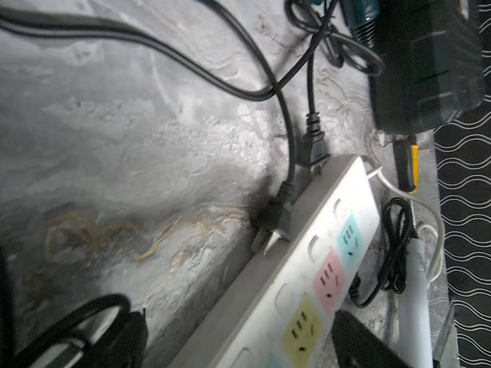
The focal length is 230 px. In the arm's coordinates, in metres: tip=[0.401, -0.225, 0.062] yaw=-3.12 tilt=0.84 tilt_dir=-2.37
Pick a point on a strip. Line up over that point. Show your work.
Strip: at (274, 321)
Spot straight below the gripper: (185, 292)
Error right in the picture ≈ 0.042 m
Error up in the picture ≈ -0.017 m
Picture right, in the arm's axes = (cos(yaw), sin(yaw)) = (cos(-3.12), sin(-3.12)) = (-1.000, -0.022)
Picture up, in the arm's axes = (-sin(yaw), cos(yaw)) = (0.022, -1.000)
Move = error right * picture right + error up * picture up = 0.042 * (-1.000, -0.022) + (-0.017) * (0.022, -1.000) = (-0.042, 0.016) m
Goal = tip + move = (0.401, -0.225) + (-0.042, 0.016) = (0.359, -0.209) m
Distance to move = sqrt((-0.042)^2 + 0.016^2) = 0.045 m
Already lined up (within 0.02 m)? 0.045 >= 0.02, so no
